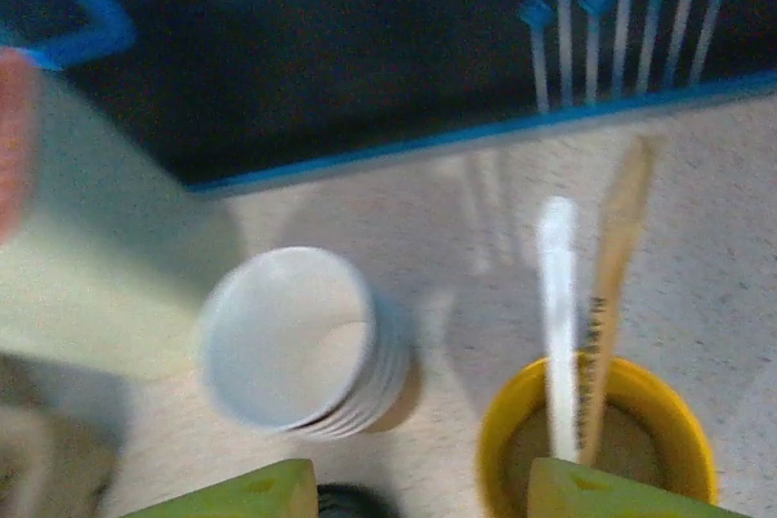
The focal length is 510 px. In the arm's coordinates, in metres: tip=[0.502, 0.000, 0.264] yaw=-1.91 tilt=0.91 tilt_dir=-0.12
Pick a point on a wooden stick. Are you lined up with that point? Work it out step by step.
Wooden stick: pixel (623, 211)
Going straight down, the gripper lands at: (528, 509)
Offset right in the image ≈ 0.054 m
Offset up in the image ≈ 0.089 m
Image right, in the arm's axes = (cos(yaw), sin(yaw)) = (cos(-1.91), sin(-1.91)) = (-0.333, -0.943)
Image up, in the arm's axes = (-sin(yaw), cos(yaw)) = (0.943, -0.333)
Move = offset right × image right + offset up × image up = 0.054 × (-0.333, -0.943) + 0.089 × (0.943, -0.333) = (0.066, -0.081) m
New position = tip + move = (0.502, 0.000) + (0.066, -0.081) = (0.568, -0.081) m
Length of the move = √(0.066² + (-0.081)²) = 0.104 m
Lined up (within 0.02 m)? 0.104 ≥ 0.02, so no
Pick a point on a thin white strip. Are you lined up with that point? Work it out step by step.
Thin white strip: pixel (671, 61)
Going straight down, the gripper lands at: (528, 509)
Offset right in the image ≈ 0.134 m
Offset up in the image ≈ 0.296 m
Image right, in the arm's axes = (cos(yaw), sin(yaw)) = (cos(-1.91), sin(-1.91)) = (-0.333, -0.943)
Image up, in the arm's axes = (-sin(yaw), cos(yaw)) = (0.943, -0.333)
Move = offset right × image right + offset up × image up = 0.134 × (-0.333, -0.943) + 0.296 × (0.943, -0.333) = (0.235, -0.225) m
New position = tip + move = (0.502, 0.000) + (0.235, -0.225) = (0.737, -0.225) m
Length of the move = √(0.235² + (-0.225)²) = 0.325 m
Lined up (within 0.02 m)? 0.325 ≥ 0.02, so no
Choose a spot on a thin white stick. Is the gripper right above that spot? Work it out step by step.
Thin white stick: pixel (557, 259)
Going straight down, the gripper lands at: (528, 509)
Offset right in the image ≈ 0.031 m
Offset up in the image ≈ 0.083 m
Image right, in the arm's axes = (cos(yaw), sin(yaw)) = (cos(-1.91), sin(-1.91)) = (-0.333, -0.943)
Image up, in the arm's axes = (-sin(yaw), cos(yaw)) = (0.943, -0.333)
Move = offset right × image right + offset up × image up = 0.031 × (-0.333, -0.943) + 0.083 × (0.943, -0.333) = (0.068, -0.057) m
New position = tip + move = (0.502, 0.000) + (0.068, -0.057) = (0.570, -0.057) m
Length of the move = √(0.068² + (-0.057)²) = 0.089 m
Lined up (within 0.02 m)? 0.089 ≥ 0.02, so no
